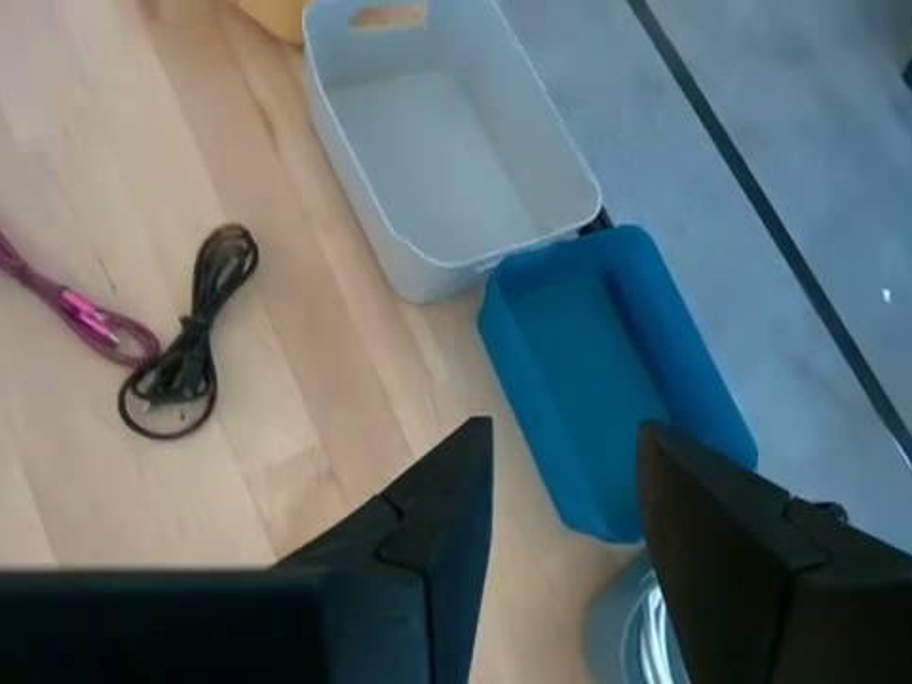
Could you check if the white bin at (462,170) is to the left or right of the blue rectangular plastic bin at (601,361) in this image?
left
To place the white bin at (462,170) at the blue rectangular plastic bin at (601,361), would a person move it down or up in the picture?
down
